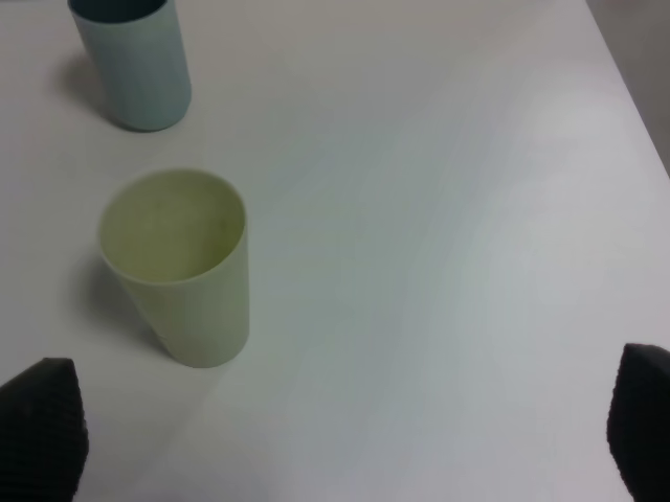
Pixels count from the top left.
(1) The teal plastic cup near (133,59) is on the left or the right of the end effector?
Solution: Left.
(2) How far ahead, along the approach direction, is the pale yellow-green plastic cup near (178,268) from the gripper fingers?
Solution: 25.6 centimeters.
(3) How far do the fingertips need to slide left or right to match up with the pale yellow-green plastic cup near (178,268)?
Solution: Left by 9.1 centimeters.
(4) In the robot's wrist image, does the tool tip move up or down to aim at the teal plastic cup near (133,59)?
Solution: Up.
